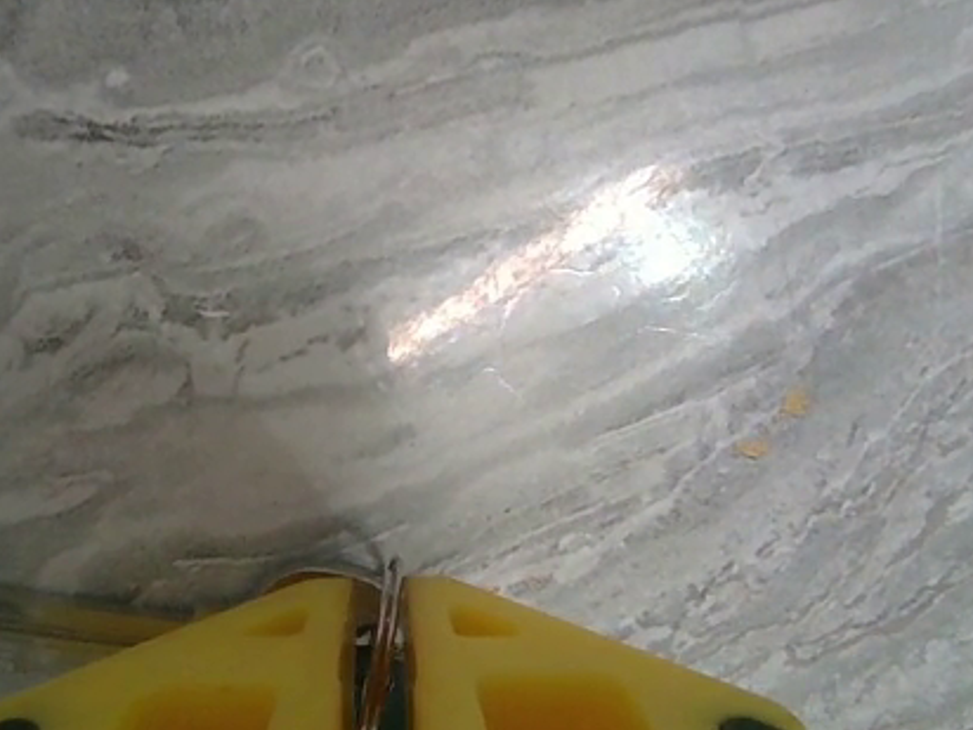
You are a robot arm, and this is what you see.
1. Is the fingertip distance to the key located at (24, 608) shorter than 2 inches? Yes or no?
Yes
